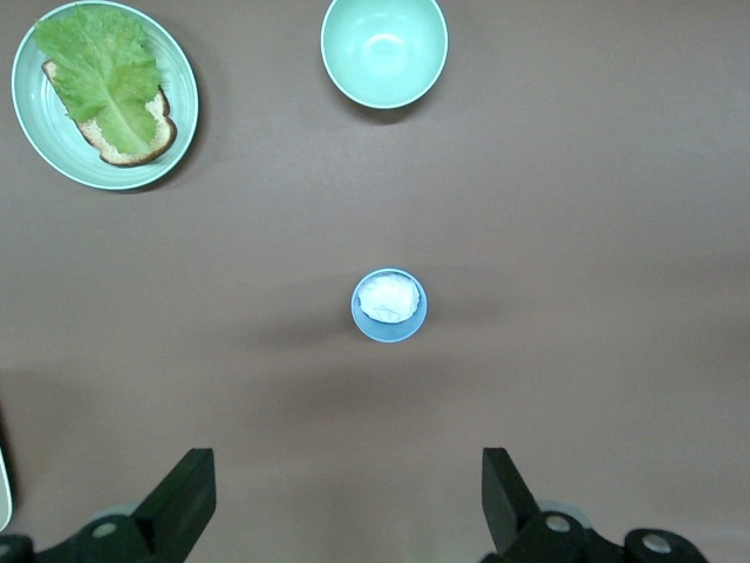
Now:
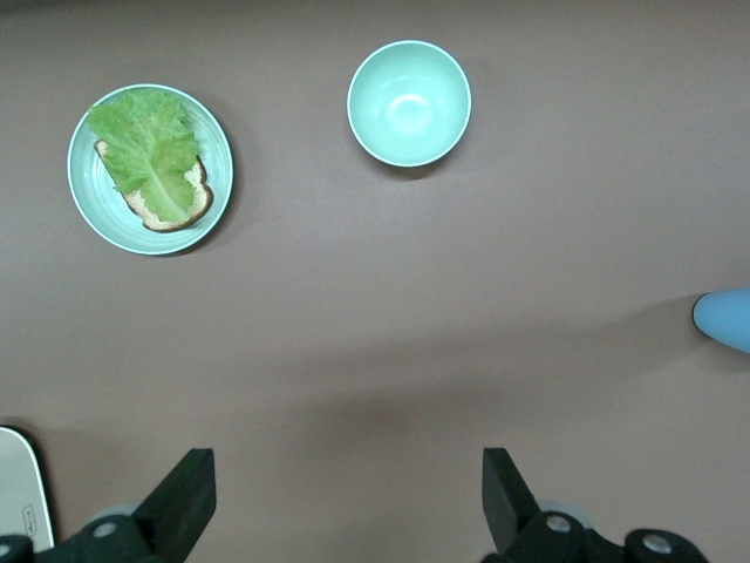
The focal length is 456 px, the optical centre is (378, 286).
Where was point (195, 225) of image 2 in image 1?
[157, 161]
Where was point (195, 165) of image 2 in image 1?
[156, 96]
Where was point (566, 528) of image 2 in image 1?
on the gripper
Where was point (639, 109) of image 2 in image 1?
[611, 65]
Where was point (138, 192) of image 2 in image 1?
[94, 122]
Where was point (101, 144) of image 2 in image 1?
[50, 66]
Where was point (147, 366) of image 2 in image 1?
[105, 307]
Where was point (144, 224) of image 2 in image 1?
[101, 157]
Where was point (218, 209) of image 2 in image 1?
[182, 145]
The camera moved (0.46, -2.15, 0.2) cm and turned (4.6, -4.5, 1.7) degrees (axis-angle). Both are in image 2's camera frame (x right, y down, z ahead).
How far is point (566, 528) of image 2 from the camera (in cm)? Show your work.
In image 1: it moves with the camera, so can't triangulate
Estimated depth ≈ 10.1 cm
